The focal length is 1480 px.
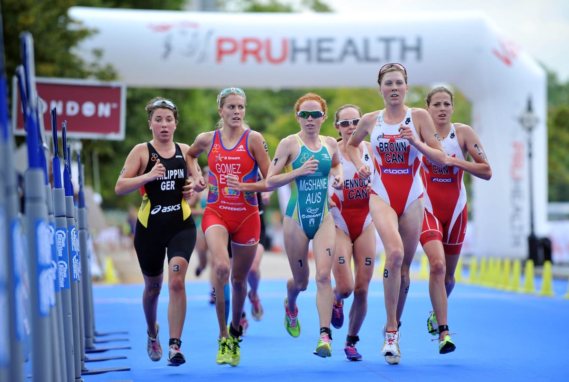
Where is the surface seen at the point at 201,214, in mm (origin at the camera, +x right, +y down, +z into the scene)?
(-1438, 408, 25797)

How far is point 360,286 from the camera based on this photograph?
15234mm

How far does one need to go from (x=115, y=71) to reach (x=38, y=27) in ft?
7.10

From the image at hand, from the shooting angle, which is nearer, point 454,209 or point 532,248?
point 454,209

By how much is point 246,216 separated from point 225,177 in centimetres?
48

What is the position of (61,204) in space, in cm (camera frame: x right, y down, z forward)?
(-170, 10, 1129)

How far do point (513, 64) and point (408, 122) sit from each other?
24.3 metres

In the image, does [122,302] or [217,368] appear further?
[122,302]

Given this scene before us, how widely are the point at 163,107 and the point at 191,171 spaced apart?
776 millimetres

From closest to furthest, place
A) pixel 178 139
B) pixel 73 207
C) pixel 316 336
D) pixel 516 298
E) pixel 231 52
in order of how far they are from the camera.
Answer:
pixel 73 207, pixel 316 336, pixel 516 298, pixel 231 52, pixel 178 139

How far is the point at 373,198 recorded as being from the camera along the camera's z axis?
14.8 meters

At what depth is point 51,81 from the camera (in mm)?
23937

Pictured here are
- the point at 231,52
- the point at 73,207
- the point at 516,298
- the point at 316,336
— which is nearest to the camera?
the point at 73,207

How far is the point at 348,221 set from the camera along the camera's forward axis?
52.3ft

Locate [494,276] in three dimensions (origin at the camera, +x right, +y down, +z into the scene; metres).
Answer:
(5.14, 2.09, 36.31)

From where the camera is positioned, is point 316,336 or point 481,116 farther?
point 481,116

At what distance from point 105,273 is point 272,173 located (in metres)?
32.2

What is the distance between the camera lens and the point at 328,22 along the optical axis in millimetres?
36656

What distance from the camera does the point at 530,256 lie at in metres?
39.3

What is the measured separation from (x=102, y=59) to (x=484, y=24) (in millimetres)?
9377

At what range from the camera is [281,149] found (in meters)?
14.4

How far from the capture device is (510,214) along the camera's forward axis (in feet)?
127

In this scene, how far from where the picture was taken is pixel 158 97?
50.7ft
